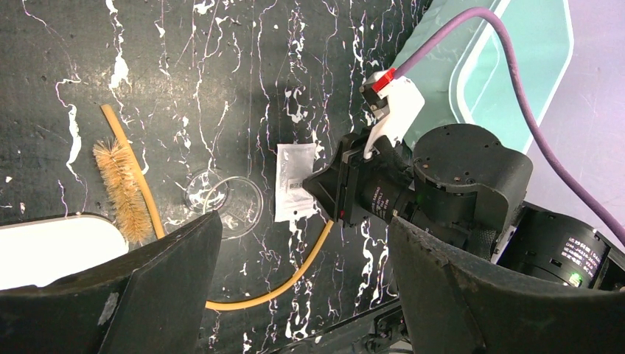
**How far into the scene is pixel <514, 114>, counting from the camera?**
Approximately 49.5 cm.

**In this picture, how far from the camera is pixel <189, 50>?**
Approximately 30.5 cm.

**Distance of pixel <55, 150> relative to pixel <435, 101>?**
Approximately 37.5 cm.

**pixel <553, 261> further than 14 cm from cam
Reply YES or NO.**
YES.

